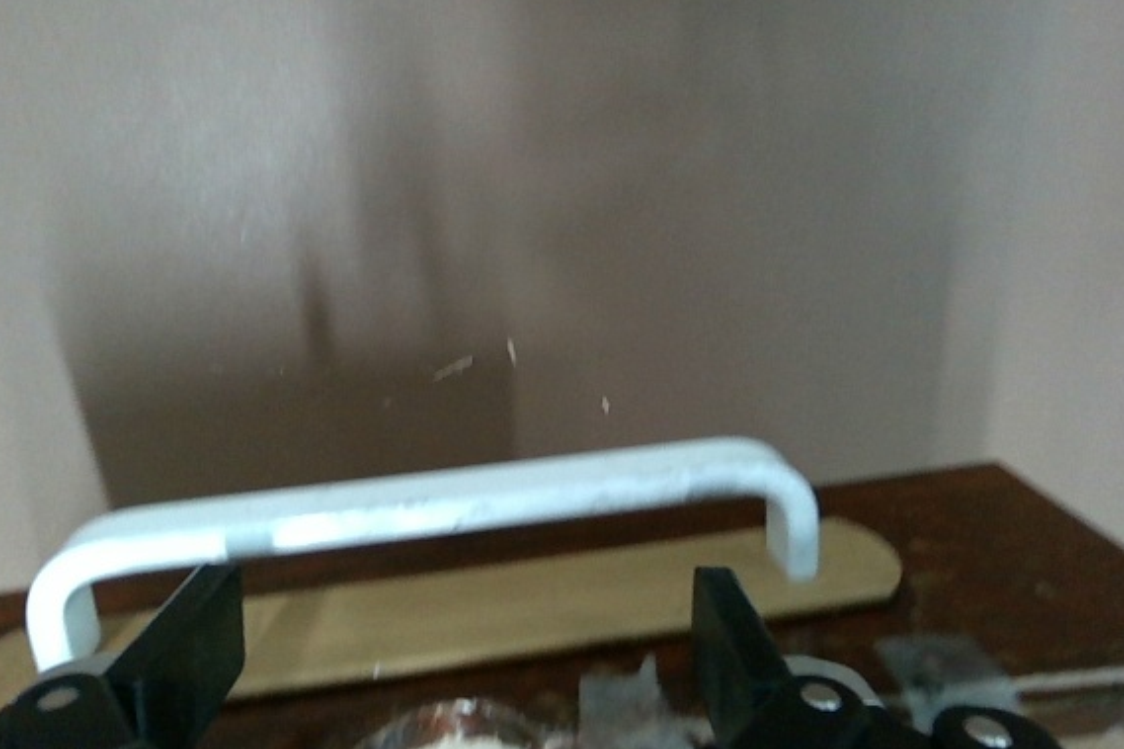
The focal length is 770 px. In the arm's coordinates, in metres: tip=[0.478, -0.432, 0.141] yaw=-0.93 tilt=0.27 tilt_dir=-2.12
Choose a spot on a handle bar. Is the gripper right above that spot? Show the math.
Handle bar: at (475, 495)
Spot straight below the gripper: (451, 329)
Error right in the picture ≈ 0.002 m
Error up in the picture ≈ 0.021 m, ignoring height (the point only appears below the landing spot because of the viewpoint)
Picture right, in the arm's axes = (cos(yaw), sin(yaw)) = (cos(-0.93), sin(-0.93)) = (0.598, -0.802)
Picture up, in the arm's axes = (-sin(yaw), cos(yaw)) = (0.802, 0.598)
Move = error right × picture right + error up × picture up = 0.002 × (0.598, -0.802) + 0.021 × (0.802, 0.598) = (0.018, 0.011) m
Target = tip + move = (0.478, -0.432) + (0.018, 0.011) = (0.496, -0.421) m
Distance to move = √(0.018² + 0.011²) = 0.021 m
Lined up (within 0.02 m)? 0.021 ≥ 0.02, so no
